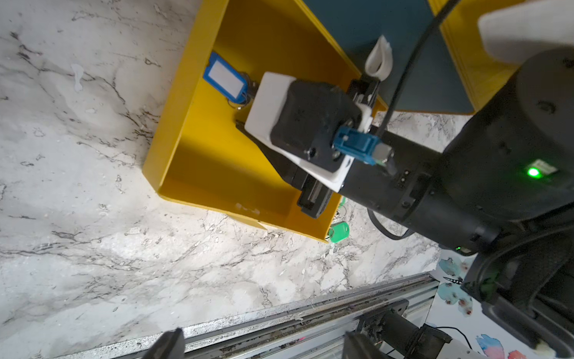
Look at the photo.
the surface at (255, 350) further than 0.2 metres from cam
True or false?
True
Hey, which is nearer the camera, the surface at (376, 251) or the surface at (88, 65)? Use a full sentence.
Between the surface at (376, 251) and the surface at (88, 65), the one closer to the camera is the surface at (88, 65).
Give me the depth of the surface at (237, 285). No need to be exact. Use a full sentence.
Looking through the camera, the surface at (237, 285) is about 0.29 metres away.
